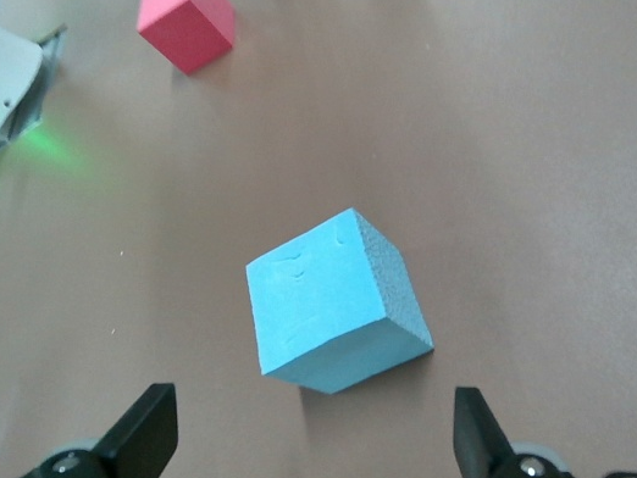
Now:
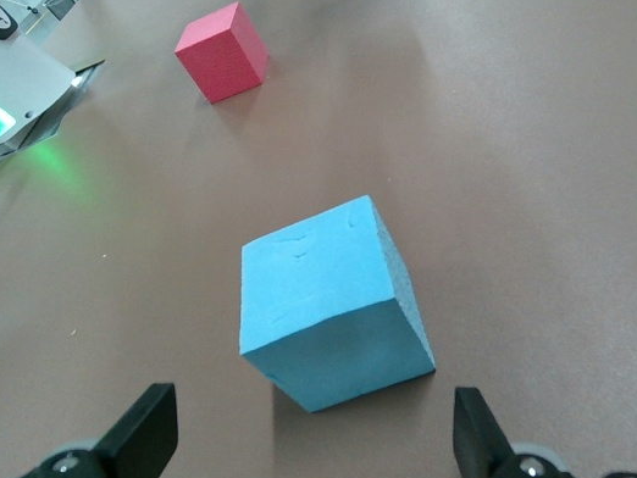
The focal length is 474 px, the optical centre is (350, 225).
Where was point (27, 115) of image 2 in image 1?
[6, 103]
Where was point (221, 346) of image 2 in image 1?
[245, 337]
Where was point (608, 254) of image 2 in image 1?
[583, 224]
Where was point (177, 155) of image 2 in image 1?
[166, 138]
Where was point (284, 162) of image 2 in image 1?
[271, 141]
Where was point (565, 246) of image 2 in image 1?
[544, 219]
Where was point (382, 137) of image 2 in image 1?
[362, 105]
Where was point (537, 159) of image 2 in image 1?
[515, 123]
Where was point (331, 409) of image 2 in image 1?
[349, 388]
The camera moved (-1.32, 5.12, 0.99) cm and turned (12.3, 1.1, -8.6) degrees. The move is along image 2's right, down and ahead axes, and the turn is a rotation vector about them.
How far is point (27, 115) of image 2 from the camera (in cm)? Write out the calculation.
In image 1: (6, 103)
Lens distortion: small
With the camera's turn undone = (6, 103) rotated by (-12.3, -1.1, 8.6) degrees = (21, 157)
Disparity in y = 157 - 115 = 42 px
Pixels from centre = 157 - 225 = -68 px
Depth = (focal length * move down - pixels from centre * move ahead) / disparity = (474 * 5.12 - (-68) * 0.99) / 42 = (2426.88 - (-67.32)) / 42 = 2494.2 / 42 = 59.4 cm
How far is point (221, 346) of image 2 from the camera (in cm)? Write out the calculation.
In image 1: (245, 337)
Lens distortion: small
With the camera's turn undone = (245, 337) rotated by (-12.3, -1.1, 8.6) degrees = (202, 433)
Disparity in y = 433 - 346 = 87 px
Pixels from centre = 433 - 225 = 208 px
Depth = (focal length * move down - pixels from centre * move ahead) / disparity = (474 * 5.12 - 208 * 0.99) / 87 = (2426.88 - 205.92) / 87 = 2220.96 / 87 = 25.5 cm
